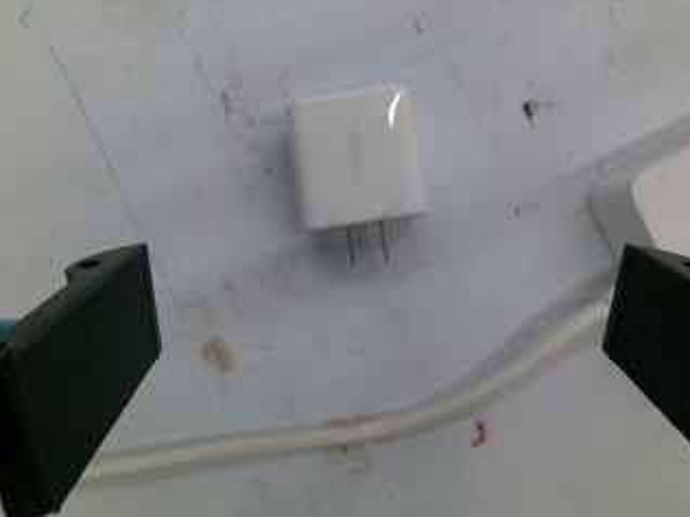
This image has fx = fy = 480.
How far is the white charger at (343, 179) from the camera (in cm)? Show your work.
Physical size ≈ 4.5 cm
Edge pixels: (298, 186), (421, 168)
Size in the image = √((421 − 298)² + (186 − 168)²) = 124 px
Depth = focal length × physical size / size in the image = 480 × 4.5 / 124 = 17.4 cm
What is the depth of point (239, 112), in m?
0.20
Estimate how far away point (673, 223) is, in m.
0.17
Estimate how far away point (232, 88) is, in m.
0.20
